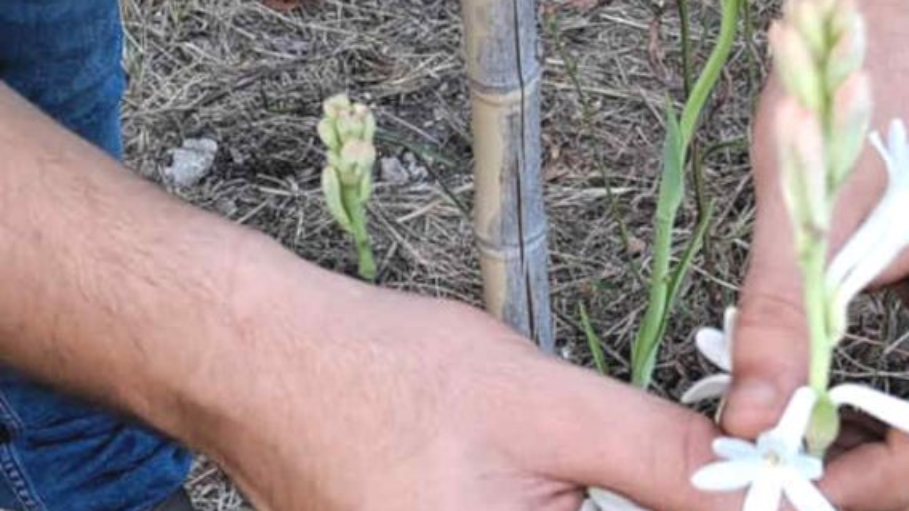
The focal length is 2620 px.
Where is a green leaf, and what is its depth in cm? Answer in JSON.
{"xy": [660, 255], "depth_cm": 80.0}
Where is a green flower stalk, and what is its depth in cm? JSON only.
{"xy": [818, 156], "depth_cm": 61.6}
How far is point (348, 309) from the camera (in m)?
0.731
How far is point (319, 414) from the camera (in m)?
0.719
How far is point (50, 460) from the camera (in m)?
1.105
